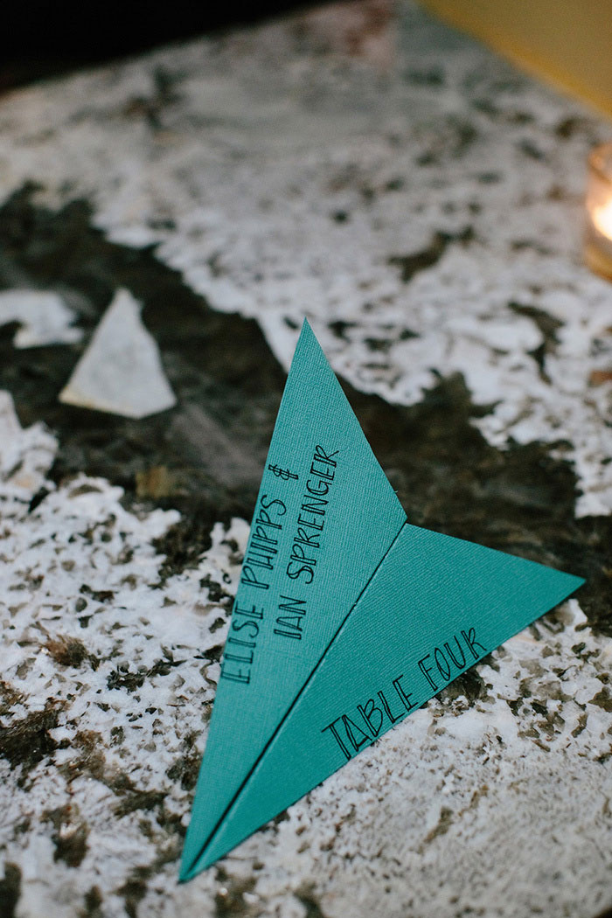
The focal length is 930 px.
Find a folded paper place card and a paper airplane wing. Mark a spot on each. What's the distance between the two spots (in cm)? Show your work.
Folded paper place card: at (337, 616), depth ≈ 20.4 cm
Paper airplane wing: at (291, 580), depth ≈ 20.2 cm
Gap in the image plane ≈ 1.3 cm
Depth gap = 20.4 − 20.2 = 0.2 cm
Total distance = √(gap in the image plane² + depth gap²) = √(1.3² + 0.2²) = 1.3 cm
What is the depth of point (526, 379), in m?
0.269
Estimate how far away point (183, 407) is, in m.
0.266
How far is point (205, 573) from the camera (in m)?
0.228
